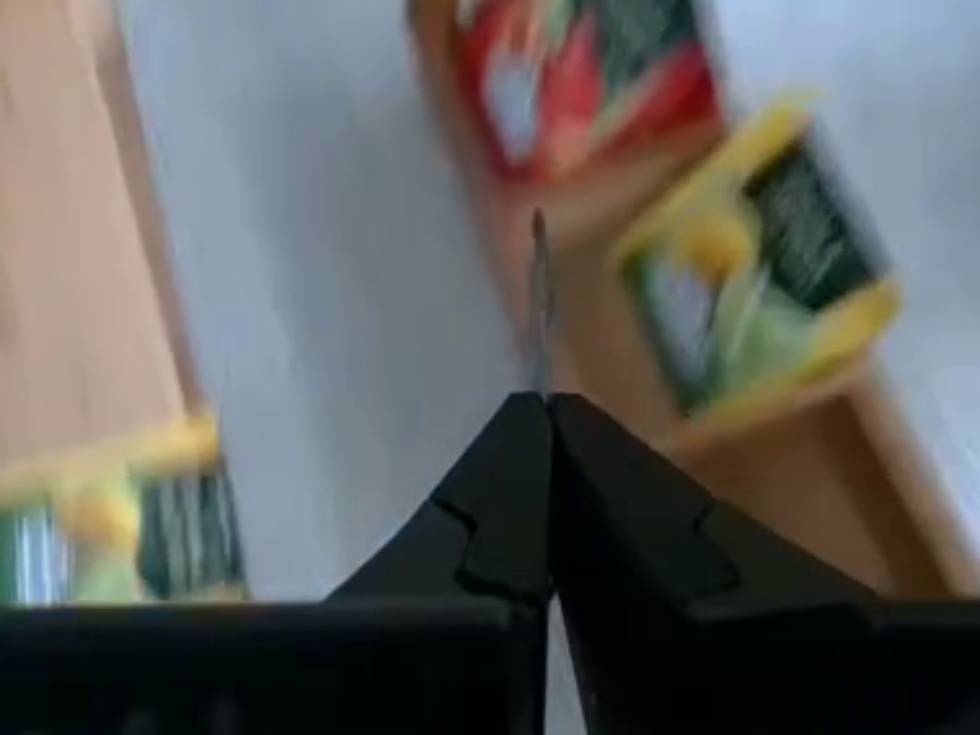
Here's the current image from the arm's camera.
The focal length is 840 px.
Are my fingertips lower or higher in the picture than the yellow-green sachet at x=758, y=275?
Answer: lower
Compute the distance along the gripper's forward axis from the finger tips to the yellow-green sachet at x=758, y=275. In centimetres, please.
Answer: 11.1 centimetres
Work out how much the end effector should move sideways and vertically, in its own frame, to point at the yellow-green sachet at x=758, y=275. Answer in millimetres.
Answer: 62 millimetres right, 20 millimetres down
